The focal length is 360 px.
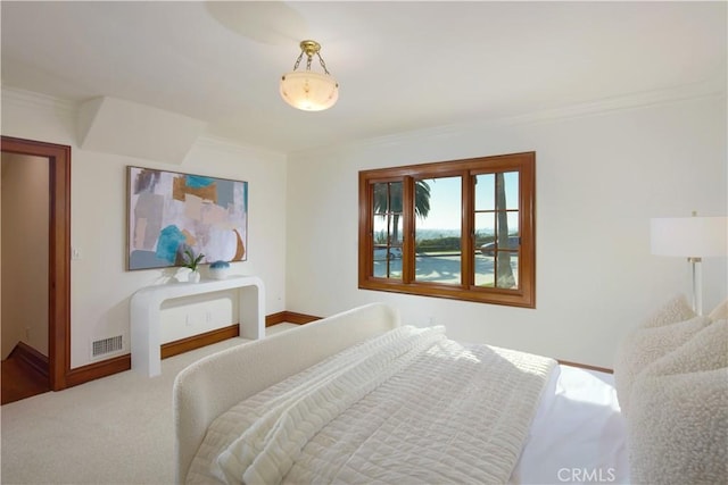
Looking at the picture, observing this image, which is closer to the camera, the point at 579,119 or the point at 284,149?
the point at 579,119

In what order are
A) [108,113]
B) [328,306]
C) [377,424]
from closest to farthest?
[377,424] → [108,113] → [328,306]

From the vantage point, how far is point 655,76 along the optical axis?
260 cm

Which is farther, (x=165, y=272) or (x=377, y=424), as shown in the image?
(x=165, y=272)

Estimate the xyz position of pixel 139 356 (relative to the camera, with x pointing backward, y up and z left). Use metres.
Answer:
(-3.42, -1.07, 2.11)

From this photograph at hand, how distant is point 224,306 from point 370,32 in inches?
141

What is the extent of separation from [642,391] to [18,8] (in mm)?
3071

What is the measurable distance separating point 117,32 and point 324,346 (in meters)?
2.10

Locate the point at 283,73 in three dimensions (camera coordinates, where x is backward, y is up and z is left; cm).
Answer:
(-251, 117, 55)

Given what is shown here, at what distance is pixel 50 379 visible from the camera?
3.09 metres

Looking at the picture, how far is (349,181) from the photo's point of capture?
4645 mm

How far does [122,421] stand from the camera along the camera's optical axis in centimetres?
254

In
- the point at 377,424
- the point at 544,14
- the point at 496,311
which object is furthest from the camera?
the point at 496,311

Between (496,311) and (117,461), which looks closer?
(117,461)

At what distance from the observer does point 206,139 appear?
4.19m

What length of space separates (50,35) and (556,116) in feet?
12.2

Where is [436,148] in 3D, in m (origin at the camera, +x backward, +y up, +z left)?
(-4.00, 1.04, -0.79)

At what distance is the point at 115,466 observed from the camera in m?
2.07

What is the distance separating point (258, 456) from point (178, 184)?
3.41m

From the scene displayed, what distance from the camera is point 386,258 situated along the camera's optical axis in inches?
177

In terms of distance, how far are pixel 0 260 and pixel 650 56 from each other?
621cm

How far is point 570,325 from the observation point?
3.32m

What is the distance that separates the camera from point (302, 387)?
1625 mm
